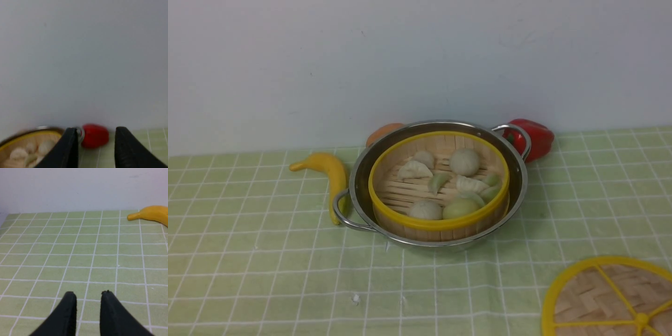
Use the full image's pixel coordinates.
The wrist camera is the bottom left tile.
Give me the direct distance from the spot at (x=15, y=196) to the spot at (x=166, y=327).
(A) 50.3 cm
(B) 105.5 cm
(A) 50.3 cm
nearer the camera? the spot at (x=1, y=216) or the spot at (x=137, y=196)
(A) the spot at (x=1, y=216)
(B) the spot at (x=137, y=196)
(B) the spot at (x=137, y=196)
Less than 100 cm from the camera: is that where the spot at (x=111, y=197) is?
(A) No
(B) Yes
(B) Yes
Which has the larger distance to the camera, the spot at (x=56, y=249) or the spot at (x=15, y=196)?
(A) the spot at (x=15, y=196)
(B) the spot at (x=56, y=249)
(A) the spot at (x=15, y=196)
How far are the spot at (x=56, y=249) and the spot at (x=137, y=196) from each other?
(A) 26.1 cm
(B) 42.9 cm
(A) 26.1 cm
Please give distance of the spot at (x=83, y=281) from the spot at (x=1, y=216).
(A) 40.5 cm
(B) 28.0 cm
(A) 40.5 cm
